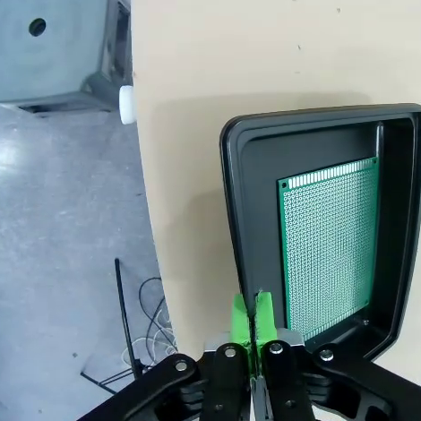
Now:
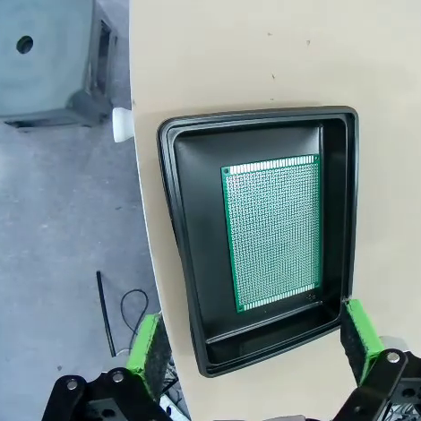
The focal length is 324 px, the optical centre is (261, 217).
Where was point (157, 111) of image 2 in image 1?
[165, 86]
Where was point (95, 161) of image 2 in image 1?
[115, 147]
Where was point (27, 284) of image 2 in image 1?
[44, 271]
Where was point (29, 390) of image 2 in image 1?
[43, 376]
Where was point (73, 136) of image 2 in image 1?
[92, 122]
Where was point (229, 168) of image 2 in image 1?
moved
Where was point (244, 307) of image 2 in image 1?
hidden
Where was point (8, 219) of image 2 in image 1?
[25, 205]
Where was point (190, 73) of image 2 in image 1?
[204, 42]
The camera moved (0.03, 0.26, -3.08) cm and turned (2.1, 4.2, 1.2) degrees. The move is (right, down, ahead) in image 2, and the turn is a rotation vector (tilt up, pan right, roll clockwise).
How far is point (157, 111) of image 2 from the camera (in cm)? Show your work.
In image 1: (165, 86)
Lens distortion: too large to triangulate
Estimated depth ≈ 18.9 cm
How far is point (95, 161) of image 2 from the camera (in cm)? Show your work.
In image 1: (115, 147)
Lens distortion: too large to triangulate
Estimated depth ≈ 92.4 cm
